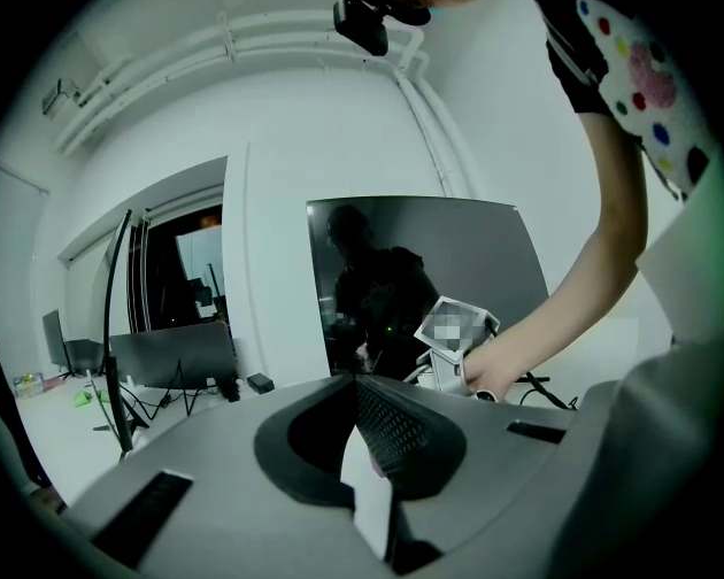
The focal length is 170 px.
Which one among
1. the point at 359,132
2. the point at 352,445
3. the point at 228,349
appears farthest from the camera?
the point at 359,132

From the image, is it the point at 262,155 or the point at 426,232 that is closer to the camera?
the point at 426,232

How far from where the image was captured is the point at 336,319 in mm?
276

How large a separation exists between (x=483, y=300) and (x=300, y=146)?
3.272 feet

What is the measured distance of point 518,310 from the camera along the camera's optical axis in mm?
340

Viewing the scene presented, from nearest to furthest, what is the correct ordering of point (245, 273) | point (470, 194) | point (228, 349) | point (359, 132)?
point (228, 349), point (245, 273), point (359, 132), point (470, 194)

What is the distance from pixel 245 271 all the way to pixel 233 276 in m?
0.050

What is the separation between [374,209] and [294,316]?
0.510 m

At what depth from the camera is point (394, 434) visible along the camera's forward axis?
71 millimetres

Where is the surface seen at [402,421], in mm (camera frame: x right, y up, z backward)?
(19, -61, -68)

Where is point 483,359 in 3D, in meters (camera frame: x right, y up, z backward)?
(0.137, -0.079, -0.166)

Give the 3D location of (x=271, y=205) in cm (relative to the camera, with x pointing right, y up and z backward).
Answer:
(-38.7, 36.4, -65.5)

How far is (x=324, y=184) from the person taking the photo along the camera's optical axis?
708 millimetres

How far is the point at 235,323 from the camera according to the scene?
22.92 inches

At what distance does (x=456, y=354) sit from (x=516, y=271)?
38.1 cm

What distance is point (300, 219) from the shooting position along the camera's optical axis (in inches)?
26.70

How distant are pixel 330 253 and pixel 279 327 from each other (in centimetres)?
48.4

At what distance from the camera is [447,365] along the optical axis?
0.163 metres

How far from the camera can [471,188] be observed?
0.854 meters

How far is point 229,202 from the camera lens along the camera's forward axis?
0.591 m

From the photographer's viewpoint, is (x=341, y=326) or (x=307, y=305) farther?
(x=307, y=305)

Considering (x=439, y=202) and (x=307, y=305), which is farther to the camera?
(x=307, y=305)

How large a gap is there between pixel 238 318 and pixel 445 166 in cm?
121.8
